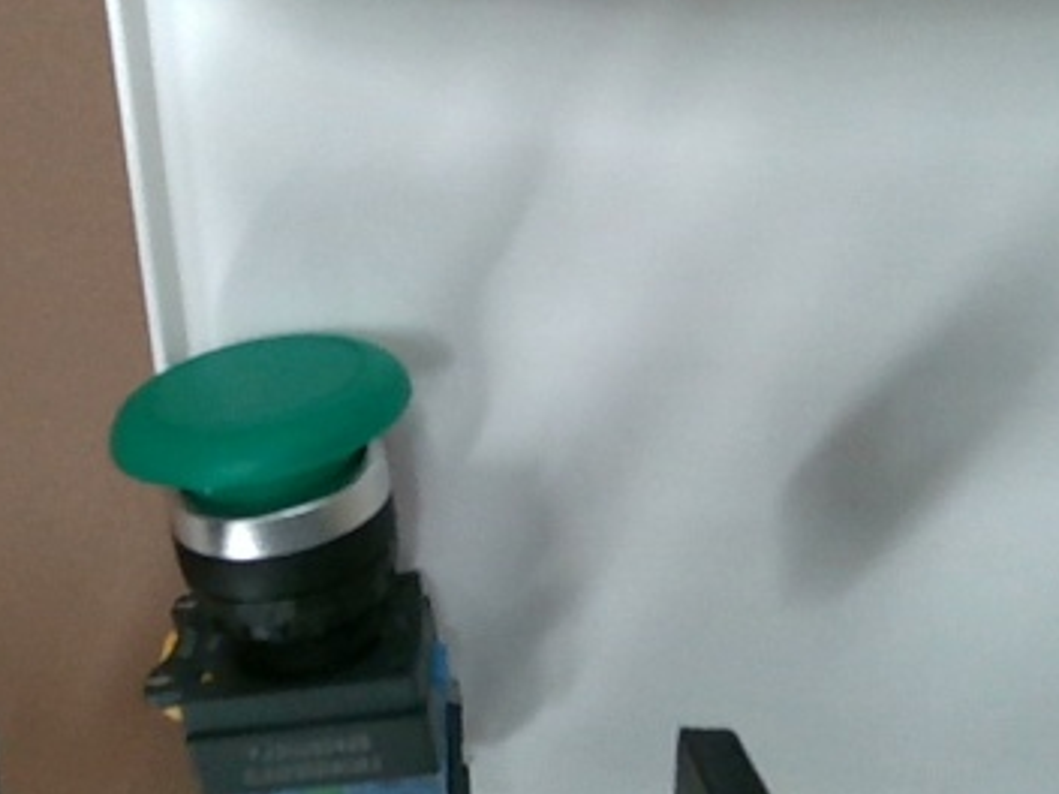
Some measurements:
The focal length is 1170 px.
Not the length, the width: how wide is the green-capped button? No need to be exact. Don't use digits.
two inches
